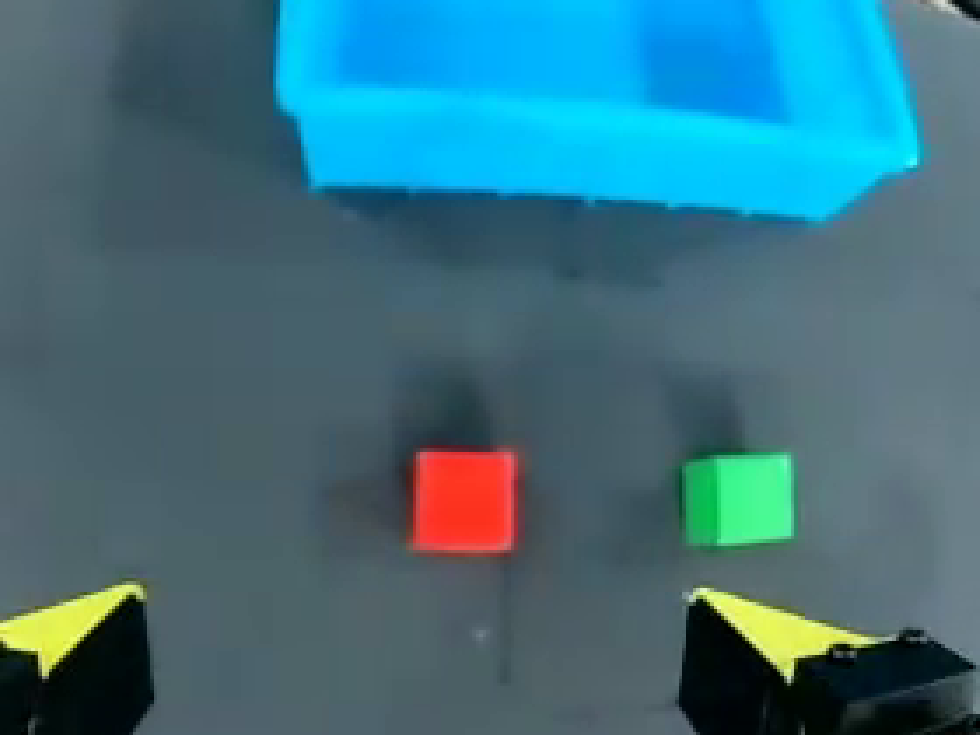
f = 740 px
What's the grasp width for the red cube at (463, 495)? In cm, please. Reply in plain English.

Measured across, the red cube at (463, 495) comes to 3.3 cm.

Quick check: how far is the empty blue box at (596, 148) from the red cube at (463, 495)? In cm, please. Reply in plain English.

Straight-line distance, the empty blue box at (596, 148) to the red cube at (463, 495): 12.1 cm.

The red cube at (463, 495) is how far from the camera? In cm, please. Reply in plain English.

In this image, the depth of the red cube at (463, 495) is roughly 22.4 cm.

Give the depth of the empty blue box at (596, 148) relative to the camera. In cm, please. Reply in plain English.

The estimated depth of the empty blue box at (596, 148) from the camera is 23.7 cm.

